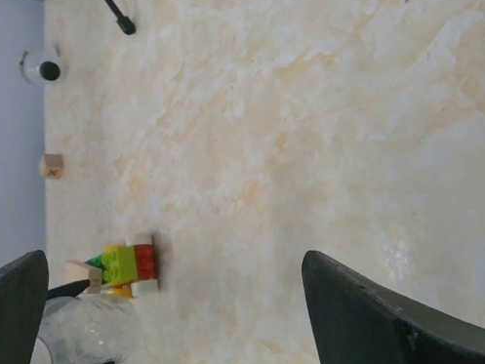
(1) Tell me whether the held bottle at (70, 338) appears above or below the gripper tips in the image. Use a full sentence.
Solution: In the image, the held bottle at (70, 338) is below the gripper tips.
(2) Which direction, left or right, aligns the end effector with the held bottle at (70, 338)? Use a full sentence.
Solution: For alignment with the held bottle at (70, 338), the direction of travel is left.
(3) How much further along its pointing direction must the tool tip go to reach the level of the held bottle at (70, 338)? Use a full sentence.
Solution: In the gripper's forward direction, the gap from the tips to the held bottle at (70, 338) measures 0.8 centimeters.
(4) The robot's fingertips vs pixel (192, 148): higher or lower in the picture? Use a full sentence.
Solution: In the picture, the robot's fingertips appear lower than pixel (192, 148).
